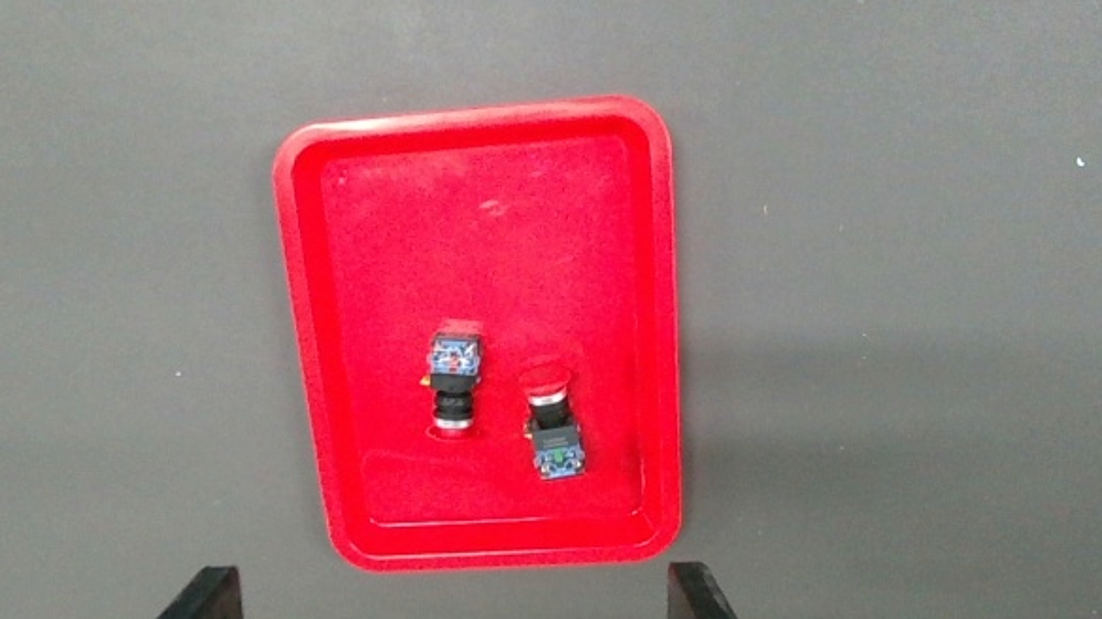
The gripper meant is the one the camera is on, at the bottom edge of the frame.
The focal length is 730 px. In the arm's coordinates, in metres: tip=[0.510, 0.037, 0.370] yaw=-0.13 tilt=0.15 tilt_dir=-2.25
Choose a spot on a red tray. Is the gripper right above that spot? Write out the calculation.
Red tray: at (368, 253)
Going straight down, the gripper lands at: (528, 312)
Offset right in the picture: about -0.115 m
Offset up in the picture: about 0.045 m
Picture right, in the arm's axes = (cos(yaw), sin(yaw)) = (cos(-0.13), sin(-0.13)) = (0.992, -0.130)
Picture up, in the arm's axes = (-sin(yaw), cos(yaw)) = (0.130, 0.992)
Move = offset right * picture right + offset up * picture up = -0.115 * (0.992, -0.130) + 0.045 * (0.130, 0.992) = (-0.108, 0.060) m
Target = tip + move = (0.510, 0.037) + (-0.108, 0.060) = (0.402, 0.097) m
Distance to move = sqrt((-0.108)^2 + 0.060^2) = 0.124 m
Lined up (within 0.02 m)? 0.124 >= 0.02, so no
